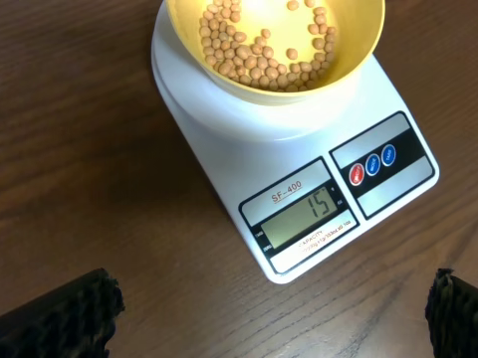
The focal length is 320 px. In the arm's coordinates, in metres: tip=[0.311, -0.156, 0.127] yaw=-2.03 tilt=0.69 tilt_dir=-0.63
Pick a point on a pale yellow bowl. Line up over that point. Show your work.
Pale yellow bowl: at (359, 45)
Going straight down, the gripper lands at: (248, 269)
Offset right in the picture ≈ 0.057 m
Offset up in the picture ≈ 0.131 m
Picture right, in the arm's axes = (cos(yaw), sin(yaw)) = (cos(-2.03), sin(-2.03)) = (-0.443, -0.896)
Picture up, in the arm's axes = (-sin(yaw), cos(yaw)) = (0.896, -0.443)
Move = offset right × picture right + offset up × picture up = 0.057 × (-0.443, -0.896) + 0.131 × (0.896, -0.443) = (0.092, -0.109) m
Goal = tip + move = (0.311, -0.156) + (0.092, -0.109) = (0.403, -0.265) m
Length of the move = √(0.092² + (-0.109)²) = 0.143 m
Lined up to begin with (within 0.02 m)? 0.143 ≥ 0.02, so no
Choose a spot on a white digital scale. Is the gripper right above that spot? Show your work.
White digital scale: at (253, 139)
Going straight down, the gripper lands at: (248, 269)
Offset right in the picture ≈ -0.001 m
Offset up in the picture ≈ 0.085 m
Picture right, in the arm's axes = (cos(yaw), sin(yaw)) = (cos(-2.03), sin(-2.03)) = (-0.443, -0.896)
Picture up, in the arm's axes = (-sin(yaw), cos(yaw)) = (0.896, -0.443)
Move = offset right × picture right + offset up × picture up = -0.001 × (-0.443, -0.896) + 0.085 × (0.896, -0.443) = (0.077, -0.037) m
Goal = tip + move = (0.311, -0.156) + (0.077, -0.037) = (0.388, -0.193) m
Length of the move = √(0.077² + (-0.037)²) = 0.085 m
Lined up (within 0.02 m)? 0.085 ≥ 0.02, so no
